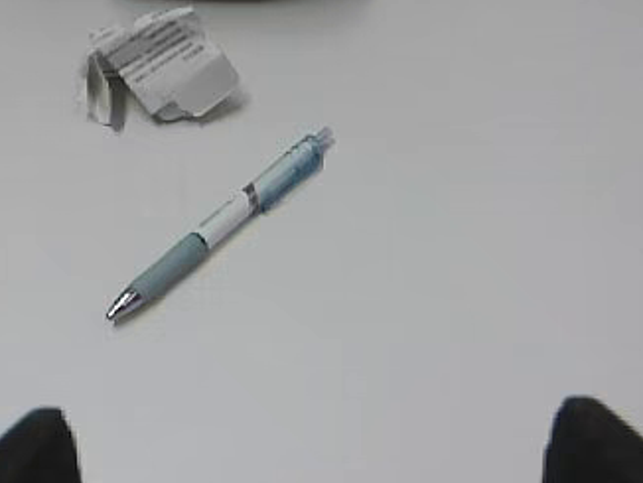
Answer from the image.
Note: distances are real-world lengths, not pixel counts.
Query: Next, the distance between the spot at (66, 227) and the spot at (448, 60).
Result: 8.5 in
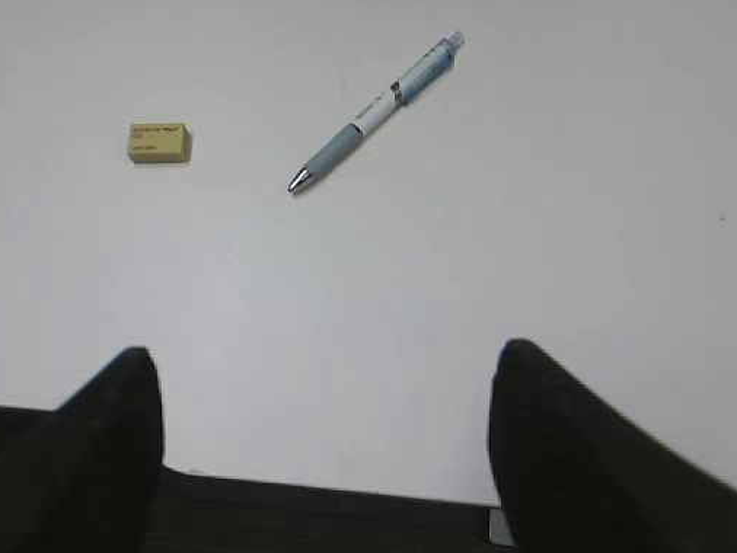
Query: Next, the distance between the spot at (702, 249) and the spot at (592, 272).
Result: 2.3 in
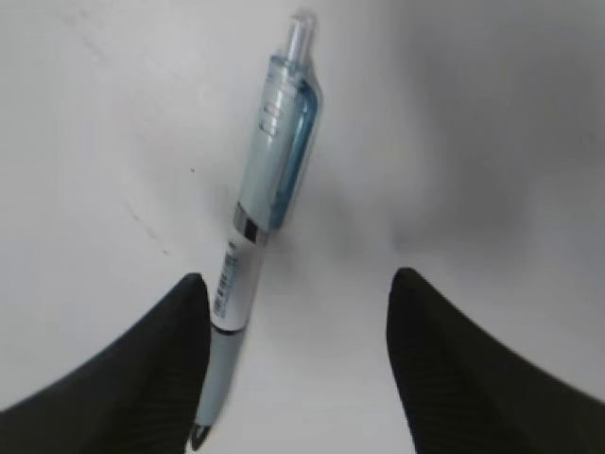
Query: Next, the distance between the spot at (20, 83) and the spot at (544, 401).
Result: 5.5 in
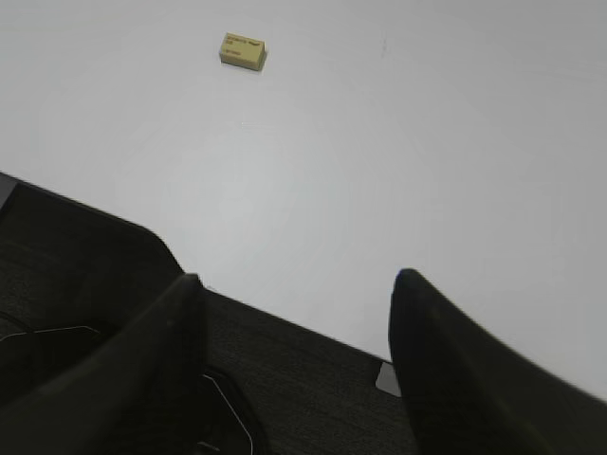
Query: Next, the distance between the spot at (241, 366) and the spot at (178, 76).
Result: 27.6 in
